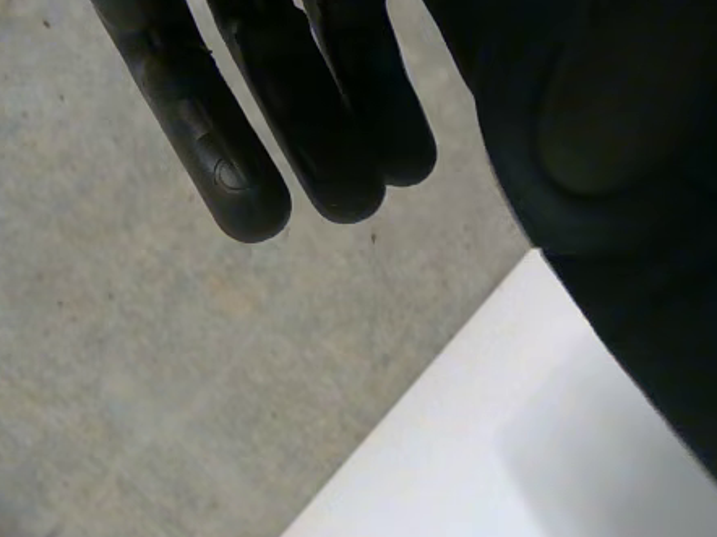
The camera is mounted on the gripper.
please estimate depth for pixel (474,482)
34.3 cm

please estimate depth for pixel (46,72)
46.3 cm

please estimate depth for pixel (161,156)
47.6 cm

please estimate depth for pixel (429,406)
45.1 cm

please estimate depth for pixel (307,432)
51.4 cm

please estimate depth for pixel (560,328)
38.3 cm

